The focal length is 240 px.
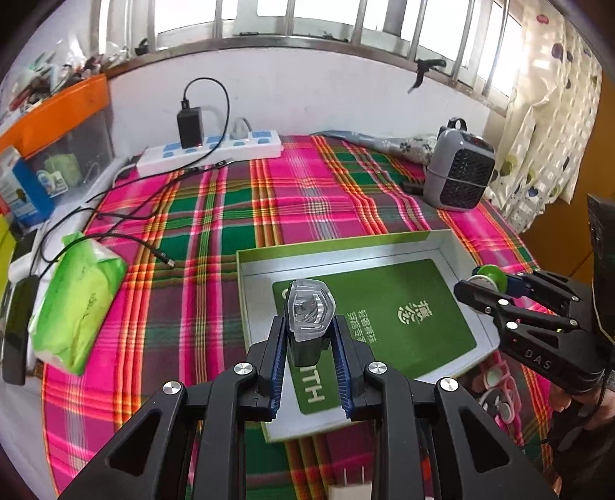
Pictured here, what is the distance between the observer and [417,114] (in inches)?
17.52

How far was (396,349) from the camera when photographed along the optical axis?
182mm

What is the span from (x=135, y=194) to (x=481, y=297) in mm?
443

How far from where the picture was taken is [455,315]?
0.681ft

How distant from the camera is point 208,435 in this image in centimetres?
4.5

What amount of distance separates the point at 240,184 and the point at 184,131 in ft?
0.483

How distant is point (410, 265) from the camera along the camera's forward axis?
0.797 feet

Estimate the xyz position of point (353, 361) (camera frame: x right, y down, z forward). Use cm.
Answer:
(1.7, 3.6, 8.1)

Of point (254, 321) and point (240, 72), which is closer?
point (254, 321)

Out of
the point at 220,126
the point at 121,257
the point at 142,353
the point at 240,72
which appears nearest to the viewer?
the point at 142,353

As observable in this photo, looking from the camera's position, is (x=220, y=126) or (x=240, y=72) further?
(x=220, y=126)

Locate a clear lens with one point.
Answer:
(309,321)

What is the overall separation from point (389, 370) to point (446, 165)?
0.306m

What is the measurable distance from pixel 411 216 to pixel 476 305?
189 millimetres

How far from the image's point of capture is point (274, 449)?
0.127 metres

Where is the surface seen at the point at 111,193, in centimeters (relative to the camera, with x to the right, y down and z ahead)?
(-32.9, -11.5, 28.6)

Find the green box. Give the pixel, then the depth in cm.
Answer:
[346, 246], 21.7 cm

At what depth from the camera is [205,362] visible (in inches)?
6.33

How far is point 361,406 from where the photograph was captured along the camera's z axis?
0.063 m
